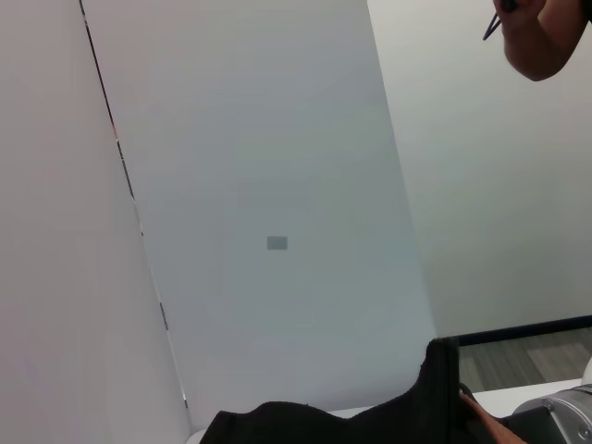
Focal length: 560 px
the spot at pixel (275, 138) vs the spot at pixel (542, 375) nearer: the spot at pixel (275, 138)
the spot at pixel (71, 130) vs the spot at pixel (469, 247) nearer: the spot at pixel (71, 130)
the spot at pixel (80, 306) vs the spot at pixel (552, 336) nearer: the spot at pixel (80, 306)
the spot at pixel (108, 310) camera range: 75.3 cm
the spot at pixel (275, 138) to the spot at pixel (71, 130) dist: 28.3 cm
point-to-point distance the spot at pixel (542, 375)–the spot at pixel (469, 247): 59.6 cm
